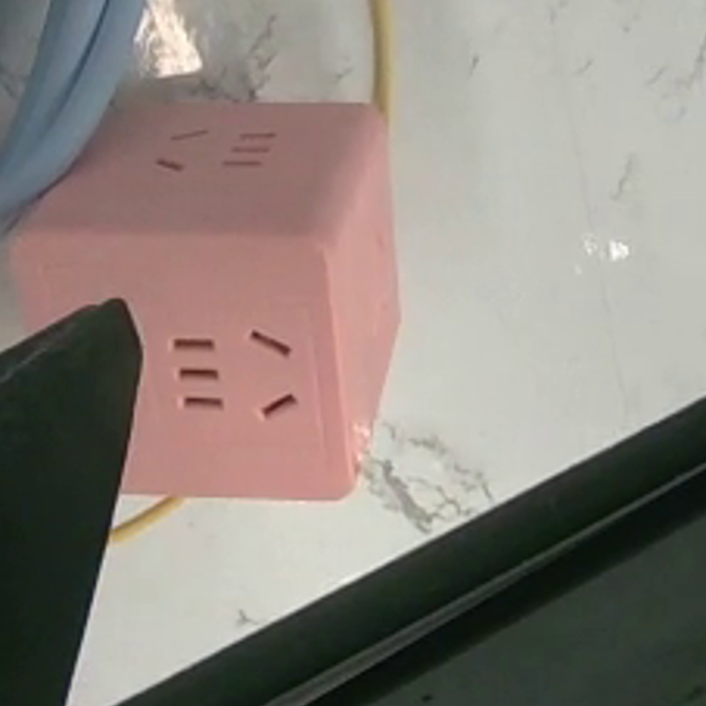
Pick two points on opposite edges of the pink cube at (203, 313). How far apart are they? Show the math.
Real span ≈ 8.0 cm
Edge pixels: (203, 104), (203, 496)
Span in the image = 496 - 104 = 392 px
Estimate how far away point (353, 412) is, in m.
0.228
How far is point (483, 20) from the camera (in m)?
0.321
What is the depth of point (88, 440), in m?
0.131
